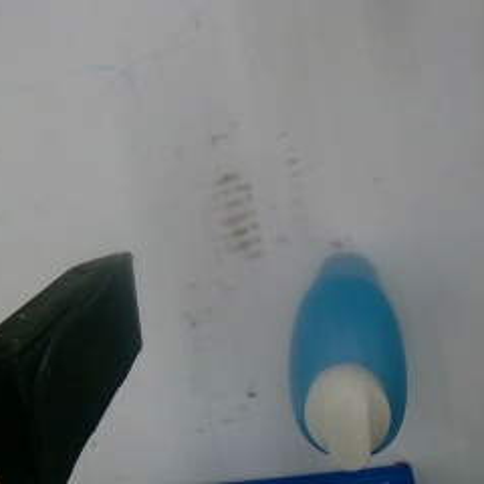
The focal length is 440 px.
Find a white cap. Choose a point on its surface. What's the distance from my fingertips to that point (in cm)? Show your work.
Where the fingertips would meet: pixel (324, 267), depth: about 11.2 cm
White cap: pixel (347, 410), depth: about 15.9 cm
Ahead = object depth - fingertip depth = 15.9 - 11.2 = 4.7 cm
Right of the fingertips: about 1.3 cm
Down from the fingertips: about 5.5 cm
Total distance = sqrt(ahead^2 + right^2 + down^2) = sqrt(4.7^2 + 1.3^2 + 5.5^2) = 7.4 cm
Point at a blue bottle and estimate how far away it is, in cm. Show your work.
Position in the image: (347, 357)
Edges: (291, 361), (404, 361)
Size in pixels = 404 - 291 = 113 px
Physical size: about 5.1 cm
Depth = focal length * physical size / size in pixels = 440 * 5.1 / 113 = 19.9 cm
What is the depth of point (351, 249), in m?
0.347
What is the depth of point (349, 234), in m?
0.347
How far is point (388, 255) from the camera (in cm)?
34.4
